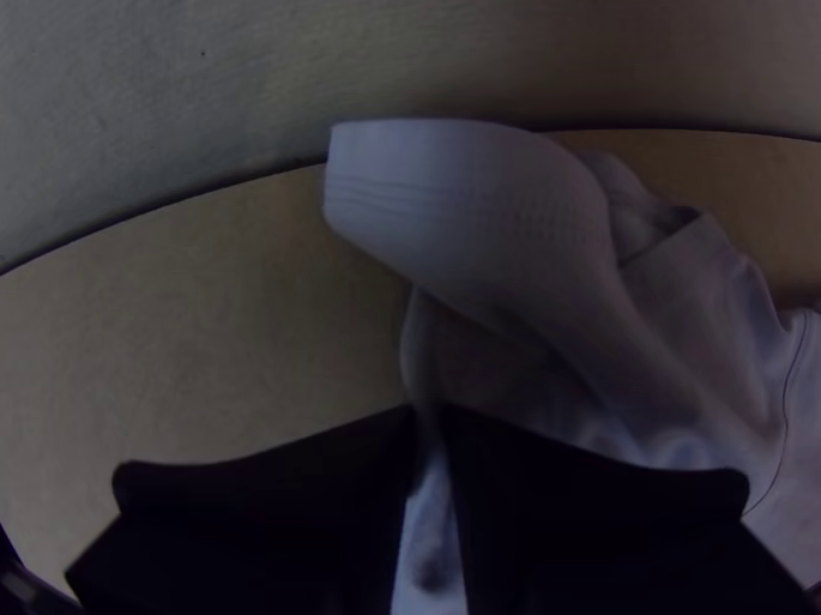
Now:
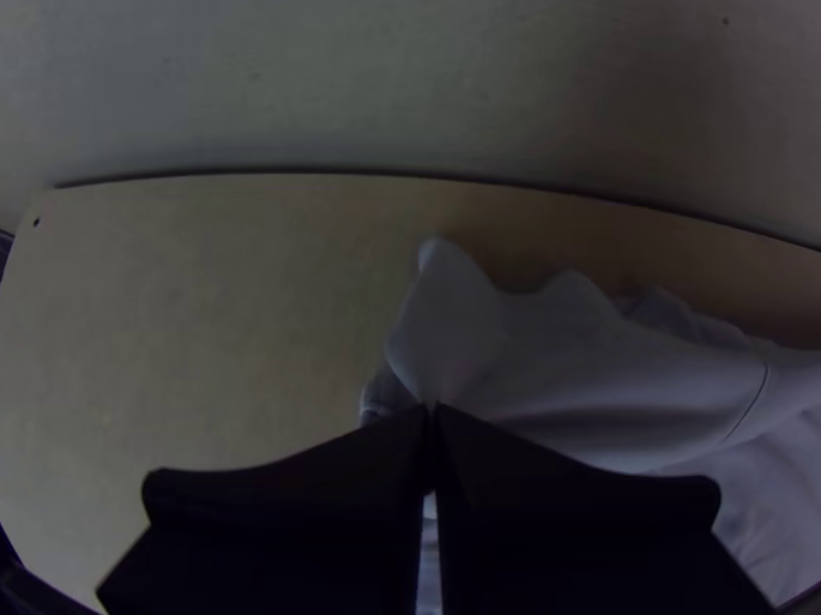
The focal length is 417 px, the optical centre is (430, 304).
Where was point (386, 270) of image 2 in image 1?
[124, 362]
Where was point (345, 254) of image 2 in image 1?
[86, 350]
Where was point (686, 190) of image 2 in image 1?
[622, 82]
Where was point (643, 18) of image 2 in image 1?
out of view
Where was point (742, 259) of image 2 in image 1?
[740, 174]
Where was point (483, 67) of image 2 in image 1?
[154, 9]
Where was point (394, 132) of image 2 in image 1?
[122, 151]
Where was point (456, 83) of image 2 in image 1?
[138, 51]
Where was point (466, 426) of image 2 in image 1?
on the gripper
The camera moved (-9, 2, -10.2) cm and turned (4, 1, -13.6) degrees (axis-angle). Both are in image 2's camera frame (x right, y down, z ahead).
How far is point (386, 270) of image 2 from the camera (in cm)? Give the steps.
Same point in image 1: (124, 362)
Lens distortion: too large to triangulate
Estimated depth ≈ 21.6 cm
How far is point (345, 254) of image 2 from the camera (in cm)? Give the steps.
Same point in image 1: (86, 350)
Lens distortion: too large to triangulate
Estimated depth ≈ 21.6 cm
